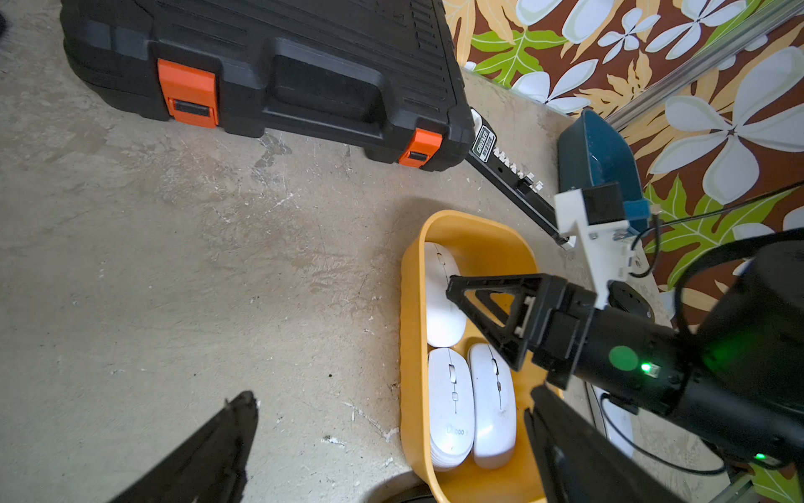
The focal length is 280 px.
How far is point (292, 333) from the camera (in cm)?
25.0
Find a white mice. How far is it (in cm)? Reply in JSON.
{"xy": [450, 397], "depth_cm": 26.4}
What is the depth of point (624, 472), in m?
0.062
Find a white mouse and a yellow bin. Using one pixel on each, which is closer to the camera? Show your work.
White mouse: at (445, 317), depth ≈ 29.0 cm
Yellow bin: at (490, 250), depth ≈ 35.6 cm
Comparison: 29.0 < 35.6
Answer: white mouse
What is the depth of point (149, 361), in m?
0.202
